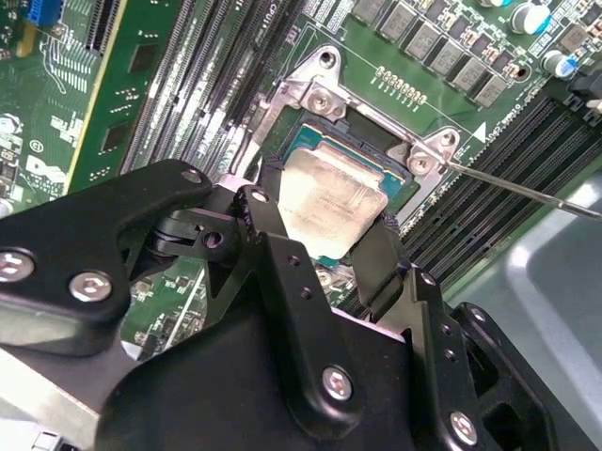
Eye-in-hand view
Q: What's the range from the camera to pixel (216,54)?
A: 12.8 cm
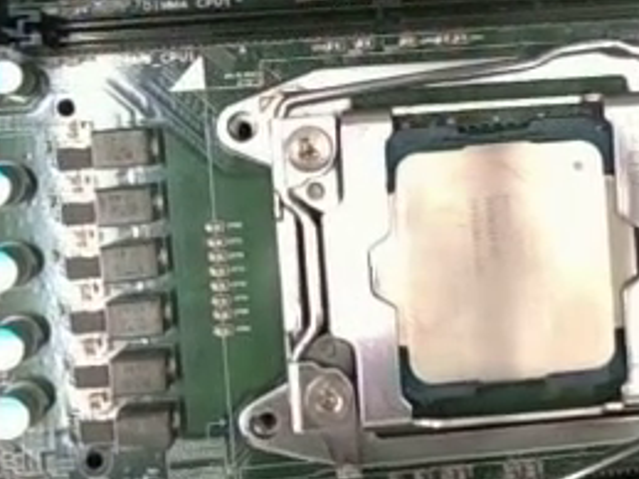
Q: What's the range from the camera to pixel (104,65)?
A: 18.4 cm
